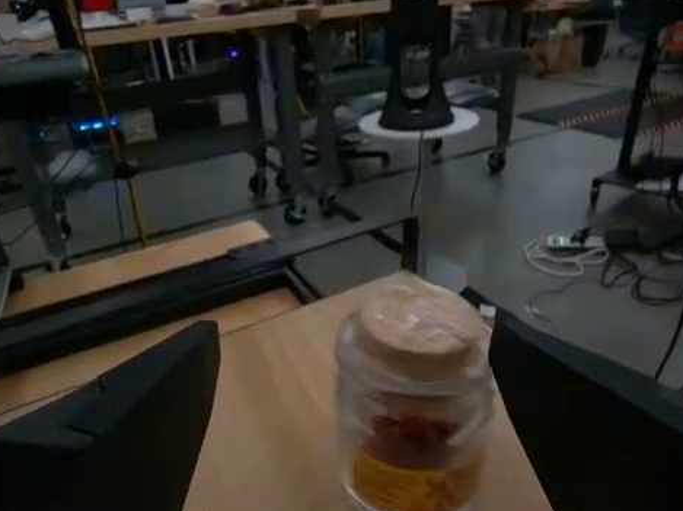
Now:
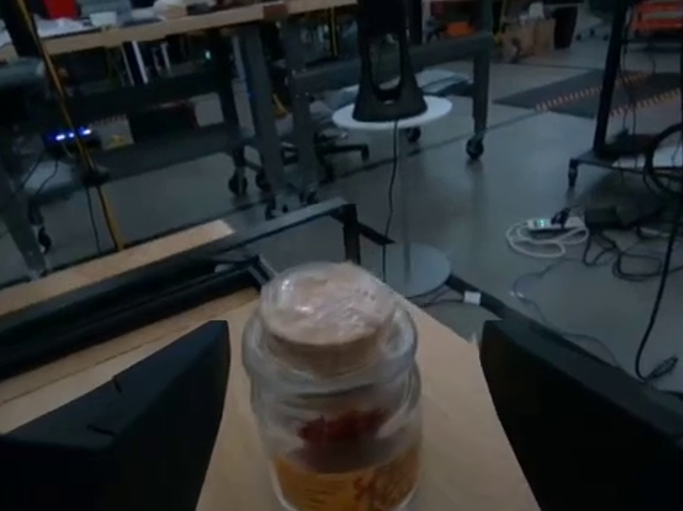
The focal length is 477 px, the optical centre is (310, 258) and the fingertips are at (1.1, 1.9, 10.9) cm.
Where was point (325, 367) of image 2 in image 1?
[413, 373]
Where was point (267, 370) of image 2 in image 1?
[358, 367]
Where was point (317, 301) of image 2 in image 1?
[412, 314]
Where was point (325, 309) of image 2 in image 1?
[420, 322]
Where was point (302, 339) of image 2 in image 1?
[400, 346]
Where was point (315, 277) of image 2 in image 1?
[406, 292]
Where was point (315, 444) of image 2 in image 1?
[387, 439]
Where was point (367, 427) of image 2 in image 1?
[440, 432]
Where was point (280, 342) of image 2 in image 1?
[378, 346]
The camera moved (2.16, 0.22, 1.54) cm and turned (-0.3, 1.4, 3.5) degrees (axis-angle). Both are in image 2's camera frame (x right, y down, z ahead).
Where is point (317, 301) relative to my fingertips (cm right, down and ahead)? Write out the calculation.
Same point in image 1: (412, 314)
Lens distortion: small
Without the rotation = (412, 314) rotated by (0.3, -1.4, -3.5) degrees = (403, 305)
Parallax in x = 403 - 317 = 86 px
Pixels from centre = 403 - 310 = 93 px
Depth = (focal length * move right - pixels from centre * move ahead) / parallax = (477 * 2.16 - 93 * 1.54) / 86 = (1030.32 - 143.22) / 86 = 887.1 / 86 = 10.3 cm
Right of the camera = (x - centre x) * depth / focal length = (317 - 310) * 10.3 / 477 = 0.2 cm
Down from the camera = (y - centre y) * depth / focal length = (301 - 258) * 10.3 / 477 = 0.9 cm
From the fingertips = (right, down, depth) - fingertips = (0.2, 0.9, 10.3) - (1.1, 1.9, 10.9) = (-0.9, -1.0, -0.6) cm
Between the fingers? maybe
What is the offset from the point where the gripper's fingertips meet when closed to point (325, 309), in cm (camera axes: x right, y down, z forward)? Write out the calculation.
Same point in image 1: (420, 322)
Lens distortion: small
Without the rotation = (420, 322) rotated by (0.3, -1.4, -3.5) degrees = (411, 313)
Parallax in x = 411 - 325 = 86 px
Pixels from centre = 411 - 310 = 101 px
Depth = (focal length * move right - pixels from centre * move ahead) / parallax = (477 * 2.16 - 101 * 1.54) / 86 = (1030.32 - 155.54) / 86 = 874.78 / 86 = 10.2 cm
Right of the camera = (x - centre x) * depth / focal length = (325 - 310) * 10.2 / 477 = 0.3 cm
Down from the camera = (y - centre y) * depth / focal length = (309 - 258) * 10.2 / 477 = 1.1 cm
From the fingertips = (right, down, depth) - fingertips = (0.3, 1.1, 10.2) - (1.1, 1.9, 10.9) = (-0.8, -0.8, -0.7) cm
Between the fingers? yes
